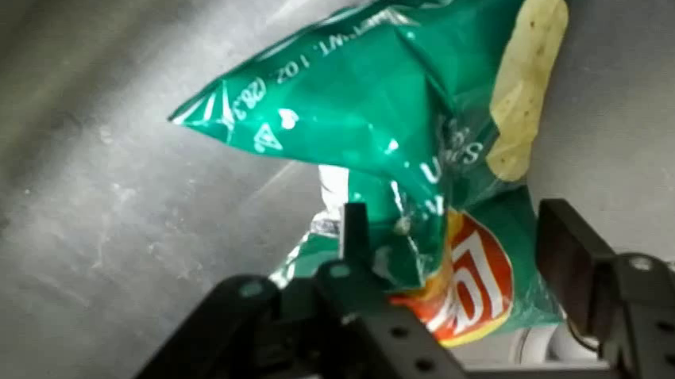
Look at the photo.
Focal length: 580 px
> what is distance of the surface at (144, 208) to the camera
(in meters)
Estimated at 0.248 m.
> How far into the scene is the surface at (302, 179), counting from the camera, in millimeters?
Maybe 236 mm.
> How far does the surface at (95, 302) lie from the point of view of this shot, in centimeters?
About 26.4 cm.
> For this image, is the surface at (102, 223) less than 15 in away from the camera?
yep
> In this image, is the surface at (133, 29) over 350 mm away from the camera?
nope
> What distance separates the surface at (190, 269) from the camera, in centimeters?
Its depth is about 26.2 cm.
